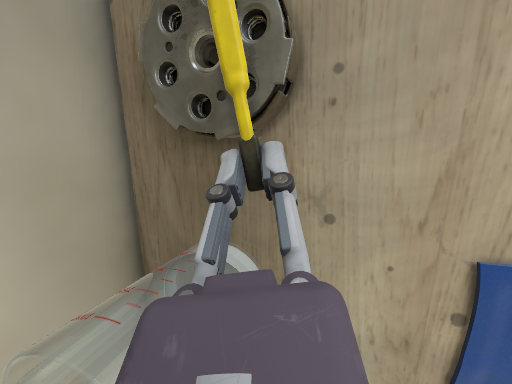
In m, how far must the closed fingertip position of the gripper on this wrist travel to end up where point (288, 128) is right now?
0.075

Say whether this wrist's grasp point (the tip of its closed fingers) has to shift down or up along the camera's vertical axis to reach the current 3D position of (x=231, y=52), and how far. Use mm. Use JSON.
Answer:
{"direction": "up", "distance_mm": 62}

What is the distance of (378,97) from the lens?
0.162 meters

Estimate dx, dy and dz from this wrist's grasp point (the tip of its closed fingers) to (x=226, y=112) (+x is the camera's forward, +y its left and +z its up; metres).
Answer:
(0.030, 0.019, 0.043)

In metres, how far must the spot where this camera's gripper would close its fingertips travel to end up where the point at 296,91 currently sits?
0.089

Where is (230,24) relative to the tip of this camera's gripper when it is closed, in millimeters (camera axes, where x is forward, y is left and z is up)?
(-11, 12, 75)

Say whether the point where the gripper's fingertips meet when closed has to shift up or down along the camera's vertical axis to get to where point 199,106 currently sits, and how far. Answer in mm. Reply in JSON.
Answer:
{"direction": "up", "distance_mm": 53}

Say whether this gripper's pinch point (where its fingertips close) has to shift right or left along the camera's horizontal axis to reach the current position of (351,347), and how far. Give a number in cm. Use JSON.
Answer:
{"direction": "right", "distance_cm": 2.1}

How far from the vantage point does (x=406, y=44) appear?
0.151 m

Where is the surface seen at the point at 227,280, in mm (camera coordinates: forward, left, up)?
(65, 8, -25)

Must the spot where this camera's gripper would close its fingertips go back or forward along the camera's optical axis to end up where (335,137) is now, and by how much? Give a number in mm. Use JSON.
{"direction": "forward", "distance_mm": 48}

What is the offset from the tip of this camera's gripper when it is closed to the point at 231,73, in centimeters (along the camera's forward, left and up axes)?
(-0.7, 1.1, 5.2)

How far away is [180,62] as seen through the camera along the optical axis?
0.161m

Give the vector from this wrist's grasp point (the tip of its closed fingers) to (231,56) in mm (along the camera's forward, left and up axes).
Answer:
(-8, 11, 60)

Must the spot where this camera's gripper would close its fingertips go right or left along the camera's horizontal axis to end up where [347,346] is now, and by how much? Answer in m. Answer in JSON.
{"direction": "right", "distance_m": 0.020}

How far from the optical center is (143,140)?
0.772 feet

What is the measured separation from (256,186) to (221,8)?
3.69 inches

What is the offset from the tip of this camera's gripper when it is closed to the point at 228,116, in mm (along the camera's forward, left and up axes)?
(30, 17, 41)
